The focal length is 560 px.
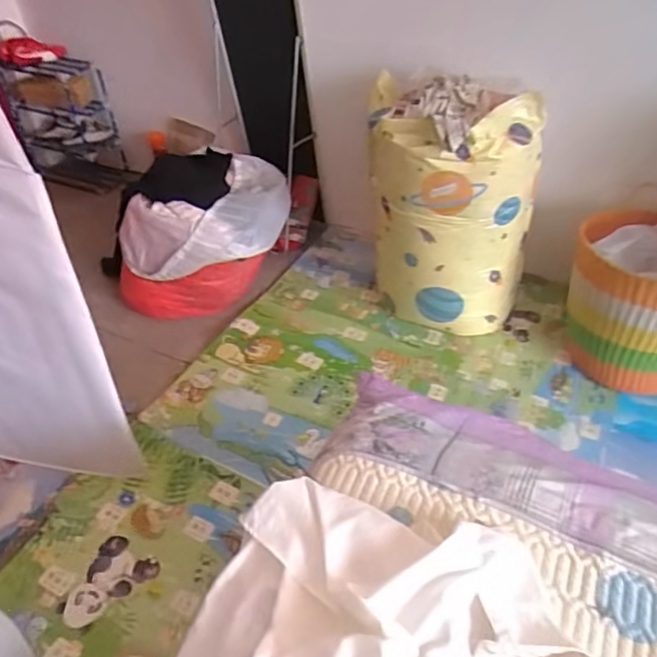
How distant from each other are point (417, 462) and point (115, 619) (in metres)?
0.764

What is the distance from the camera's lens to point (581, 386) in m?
1.598

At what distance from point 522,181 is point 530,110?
0.540 ft

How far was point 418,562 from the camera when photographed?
2.432 ft

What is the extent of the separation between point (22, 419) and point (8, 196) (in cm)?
55.8

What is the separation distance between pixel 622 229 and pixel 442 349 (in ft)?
1.945

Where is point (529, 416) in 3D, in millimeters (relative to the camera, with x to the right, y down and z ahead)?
(549, 239, 1523)

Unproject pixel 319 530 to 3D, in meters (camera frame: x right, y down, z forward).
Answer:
(-0.012, 0.289, 0.797)

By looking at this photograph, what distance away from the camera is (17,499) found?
136.8 centimetres

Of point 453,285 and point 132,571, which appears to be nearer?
point 132,571

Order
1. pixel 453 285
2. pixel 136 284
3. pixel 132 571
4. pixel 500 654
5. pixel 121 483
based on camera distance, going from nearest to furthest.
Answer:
pixel 500 654
pixel 132 571
pixel 121 483
pixel 453 285
pixel 136 284

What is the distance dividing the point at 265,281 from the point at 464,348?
70.7cm

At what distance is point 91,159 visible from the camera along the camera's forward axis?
247.2 cm

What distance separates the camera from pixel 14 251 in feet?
3.062

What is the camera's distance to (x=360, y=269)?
1.944 m

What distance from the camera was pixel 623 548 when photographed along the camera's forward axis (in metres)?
0.800

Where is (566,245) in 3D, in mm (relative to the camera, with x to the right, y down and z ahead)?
(829, -288, 1943)

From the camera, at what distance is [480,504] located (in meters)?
0.848

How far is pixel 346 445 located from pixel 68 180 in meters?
2.148

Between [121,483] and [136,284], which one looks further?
[136,284]

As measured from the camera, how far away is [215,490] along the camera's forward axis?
1387 millimetres

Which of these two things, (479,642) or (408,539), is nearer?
(479,642)

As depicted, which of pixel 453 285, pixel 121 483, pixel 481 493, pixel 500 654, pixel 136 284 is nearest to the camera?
pixel 500 654
